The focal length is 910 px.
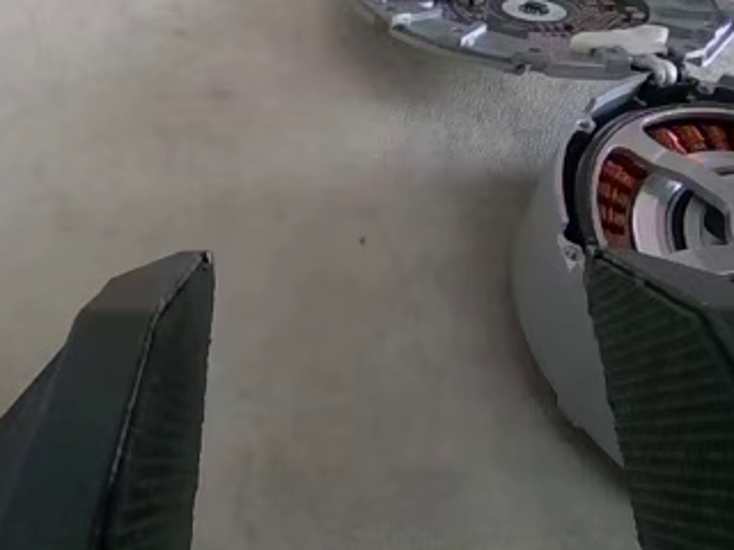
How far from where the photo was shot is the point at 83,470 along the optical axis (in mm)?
64

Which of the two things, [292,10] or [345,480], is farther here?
[292,10]

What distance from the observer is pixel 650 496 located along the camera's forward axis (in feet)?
0.308

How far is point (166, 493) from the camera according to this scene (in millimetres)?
78

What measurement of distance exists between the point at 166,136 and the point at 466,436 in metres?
0.085

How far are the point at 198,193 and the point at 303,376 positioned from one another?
0.146 feet

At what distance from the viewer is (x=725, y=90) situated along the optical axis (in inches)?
7.21

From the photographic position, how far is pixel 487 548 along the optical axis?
0.477 ft

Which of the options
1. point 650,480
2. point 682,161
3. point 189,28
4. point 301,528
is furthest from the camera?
point 189,28

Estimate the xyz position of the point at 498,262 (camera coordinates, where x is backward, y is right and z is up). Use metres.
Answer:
(-0.184, 0.026, 0.003)

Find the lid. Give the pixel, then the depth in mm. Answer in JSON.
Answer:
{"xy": [537, 14], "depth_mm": 213}

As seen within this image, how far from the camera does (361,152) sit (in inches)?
7.65

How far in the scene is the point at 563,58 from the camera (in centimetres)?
18.6

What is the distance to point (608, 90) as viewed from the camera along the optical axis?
0.579 ft

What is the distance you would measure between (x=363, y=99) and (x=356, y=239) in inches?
1.66

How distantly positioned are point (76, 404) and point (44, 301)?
0.295 feet

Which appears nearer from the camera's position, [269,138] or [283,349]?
[283,349]

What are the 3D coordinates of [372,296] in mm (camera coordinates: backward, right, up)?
(-171, 1, -4)
